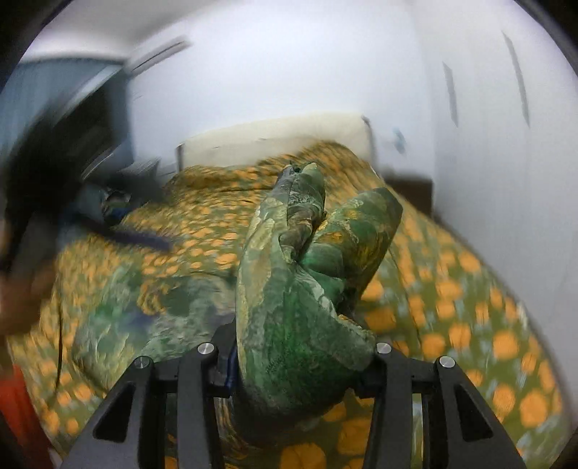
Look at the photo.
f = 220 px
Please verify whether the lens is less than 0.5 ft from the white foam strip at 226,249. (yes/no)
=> I can't tell, because I don't see any white foam strip.
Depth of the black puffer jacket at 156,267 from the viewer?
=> I can't see the black puffer jacket here.
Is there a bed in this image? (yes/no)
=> yes
